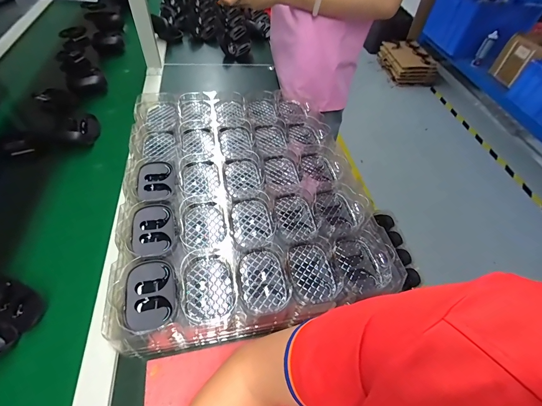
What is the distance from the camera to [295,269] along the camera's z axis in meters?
0.404

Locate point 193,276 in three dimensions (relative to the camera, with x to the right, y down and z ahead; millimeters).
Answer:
(-106, 102, 384)

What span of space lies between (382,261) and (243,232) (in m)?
0.215

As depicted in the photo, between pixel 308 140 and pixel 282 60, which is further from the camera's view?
pixel 282 60

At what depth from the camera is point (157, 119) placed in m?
0.582

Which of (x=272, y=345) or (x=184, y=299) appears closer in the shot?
(x=272, y=345)

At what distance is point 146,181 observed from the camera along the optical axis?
46.7 centimetres

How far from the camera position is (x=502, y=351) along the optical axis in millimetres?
147

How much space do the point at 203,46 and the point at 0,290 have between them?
2.895 ft

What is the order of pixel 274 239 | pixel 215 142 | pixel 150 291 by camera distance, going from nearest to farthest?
pixel 150 291, pixel 274 239, pixel 215 142

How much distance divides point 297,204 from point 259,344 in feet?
0.776

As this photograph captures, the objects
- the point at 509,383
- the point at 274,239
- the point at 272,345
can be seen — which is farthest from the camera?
the point at 274,239

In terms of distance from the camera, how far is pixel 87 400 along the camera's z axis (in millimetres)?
334

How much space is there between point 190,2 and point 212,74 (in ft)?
1.448

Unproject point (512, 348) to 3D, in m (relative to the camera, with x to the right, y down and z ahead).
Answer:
(0.125, 0.076, 0.145)

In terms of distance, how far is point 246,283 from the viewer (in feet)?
1.276

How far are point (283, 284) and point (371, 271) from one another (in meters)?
0.135

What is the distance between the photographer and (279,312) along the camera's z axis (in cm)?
36.5

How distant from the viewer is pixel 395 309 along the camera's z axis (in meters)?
0.206

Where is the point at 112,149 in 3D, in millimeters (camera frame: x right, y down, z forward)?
(-376, -126, 663)

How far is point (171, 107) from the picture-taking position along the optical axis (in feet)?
2.008

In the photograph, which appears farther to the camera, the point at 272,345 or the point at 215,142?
the point at 215,142

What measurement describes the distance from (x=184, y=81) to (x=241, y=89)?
0.171 meters
